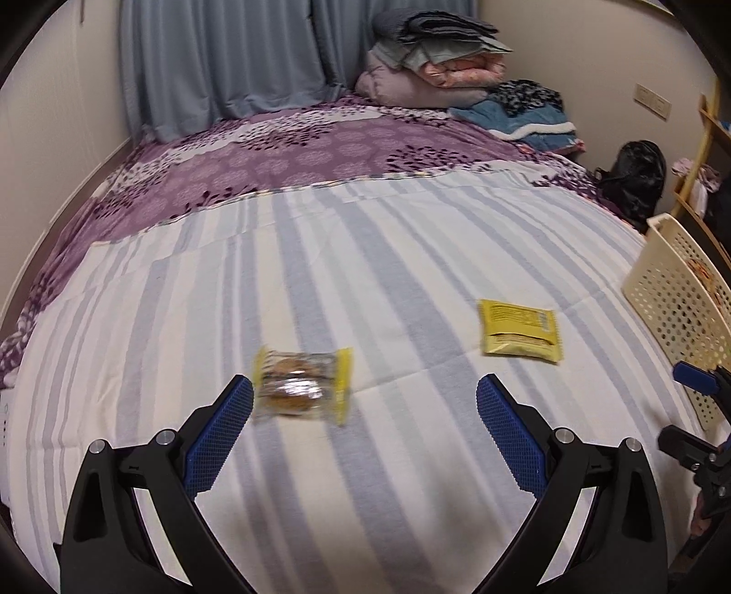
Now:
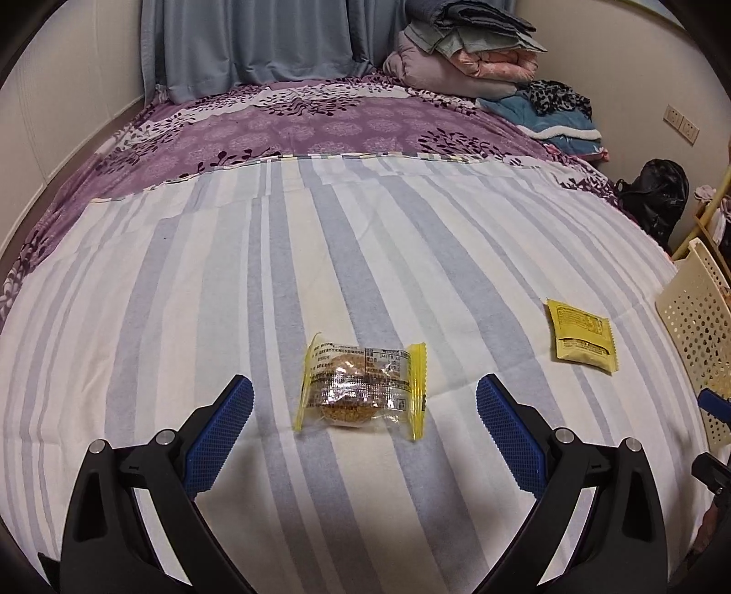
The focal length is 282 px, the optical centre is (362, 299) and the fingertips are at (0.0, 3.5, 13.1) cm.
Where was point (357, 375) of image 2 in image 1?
[293, 373]
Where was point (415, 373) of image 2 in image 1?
[341, 371]
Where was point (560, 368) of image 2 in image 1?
[493, 362]
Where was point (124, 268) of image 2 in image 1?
[126, 304]
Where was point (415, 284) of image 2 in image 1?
[354, 300]
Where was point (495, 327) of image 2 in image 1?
[424, 329]
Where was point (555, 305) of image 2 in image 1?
[489, 304]
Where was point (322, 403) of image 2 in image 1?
[266, 394]
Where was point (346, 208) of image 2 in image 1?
[306, 238]
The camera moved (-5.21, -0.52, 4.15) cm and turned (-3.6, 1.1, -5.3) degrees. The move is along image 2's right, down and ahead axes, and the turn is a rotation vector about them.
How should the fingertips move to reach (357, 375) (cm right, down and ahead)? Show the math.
Match in image 1: (293, 373)
Lens distortion: too large to triangulate
Depth by eye ≈ 13.6 cm
Right of the camera = (x − centre x) × depth ÷ focal length = (357 − 362) × 13.6 ÷ 282 = -0.2 cm
Down from the camera = (y − centre y) × depth ÷ focal length = (375 − 299) × 13.6 ÷ 282 = 3.7 cm
Offset = (right, down, depth) − fingertips = (-0.2, 3.7, 13.6) − (0.0, 3.5, 13.1) = (-0.2, 0.2, 0.5) cm
Between the fingers? yes
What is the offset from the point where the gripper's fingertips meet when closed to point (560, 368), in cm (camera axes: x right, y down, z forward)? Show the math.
Match in image 1: (493, 362)
Lens distortion: too large to triangulate
Depth by eye ≈ 16.8 cm
Right of the camera ≈ 14.8 cm
Down from the camera ≈ 5.2 cm
Offset = (right, down, depth) − fingertips = (14.8, 5.2, 16.8) − (0.0, 3.5, 13.1) = (14.8, 1.7, 3.7) cm
Between the fingers? no
